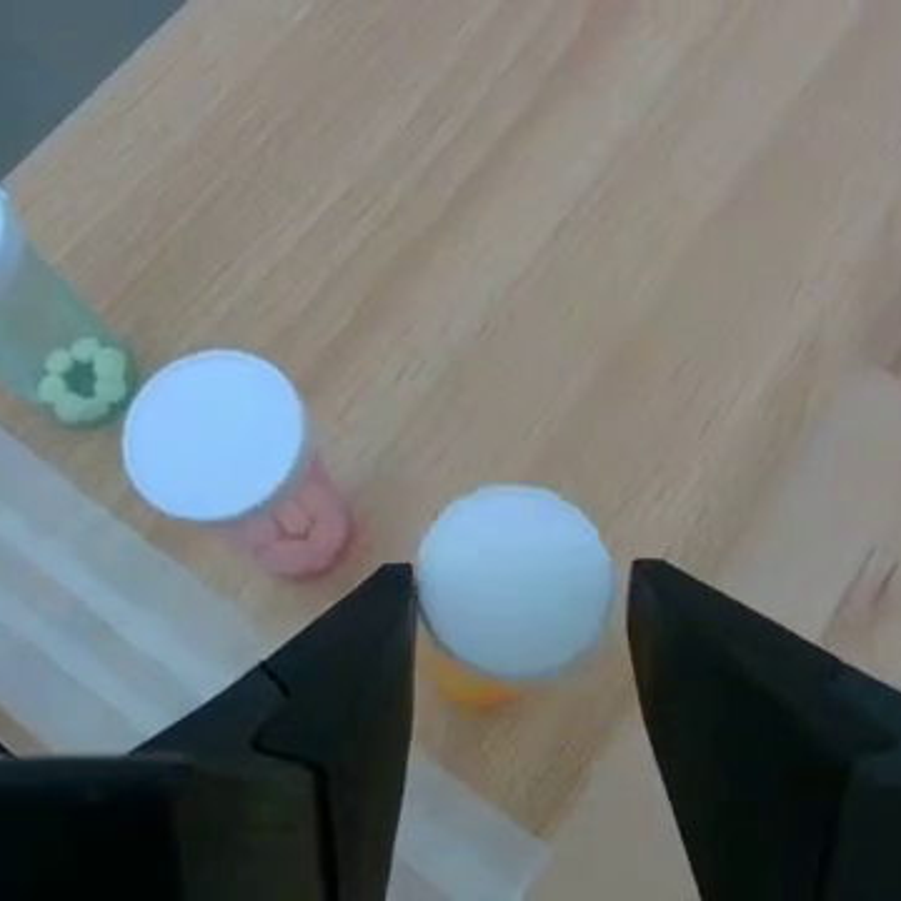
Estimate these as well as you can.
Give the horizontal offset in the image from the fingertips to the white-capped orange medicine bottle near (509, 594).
left 0.2 centimeters
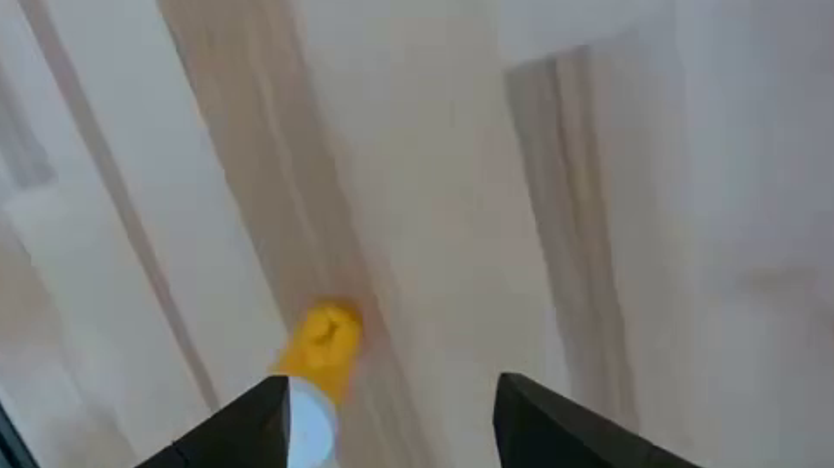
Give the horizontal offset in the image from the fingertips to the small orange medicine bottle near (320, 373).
left 1.7 centimeters
